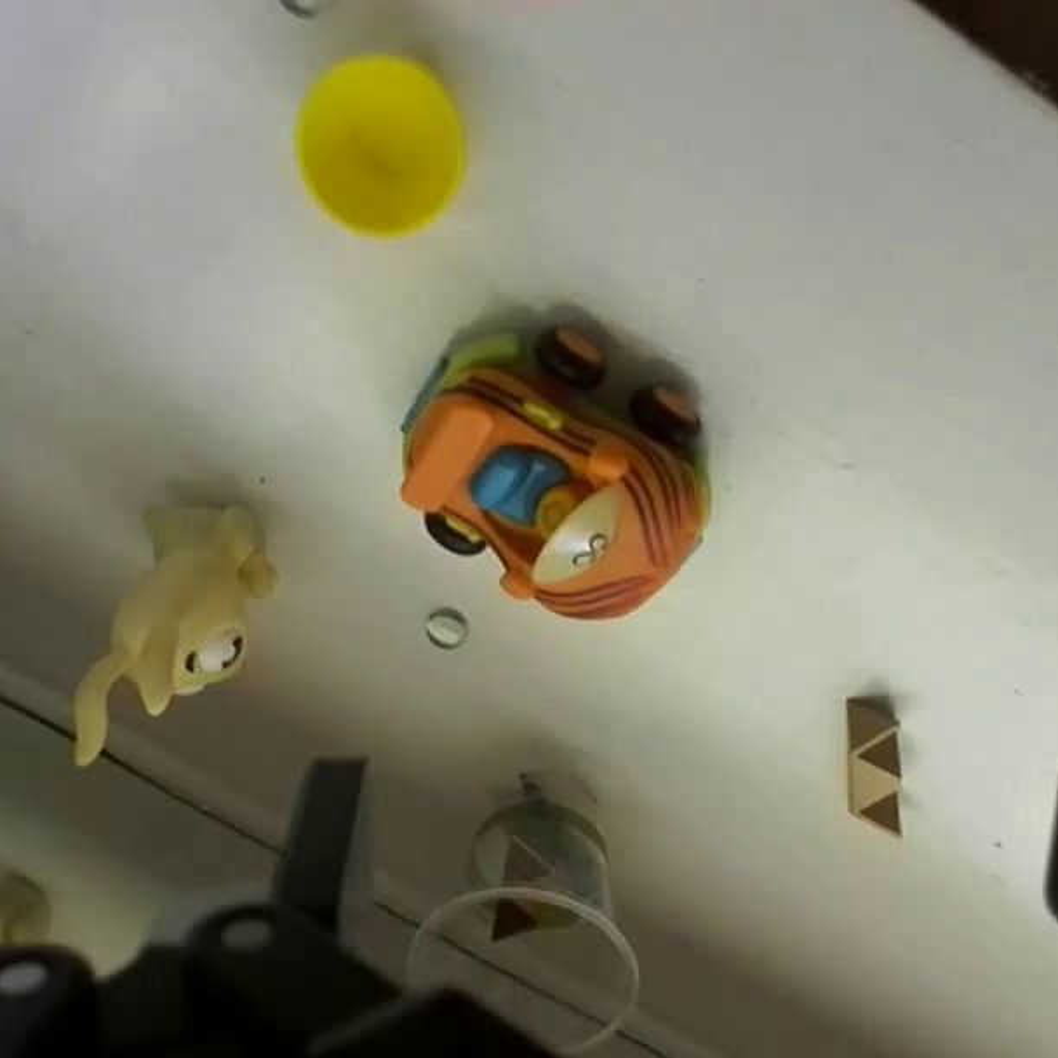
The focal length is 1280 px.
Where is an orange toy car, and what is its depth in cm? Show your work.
Position in the image: (552, 484)
Opposite edges: (425, 388), (692, 552)
Span in pixels = √((692 - 425)² + (552 - 388)²) = 313 px
True span ≈ 11.6 cm
Depth = focal length · true span / span in pixels = 1280 · 11.6 / 313 = 47.4 cm
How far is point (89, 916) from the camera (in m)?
0.71
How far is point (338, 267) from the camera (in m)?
0.49
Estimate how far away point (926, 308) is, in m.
0.46
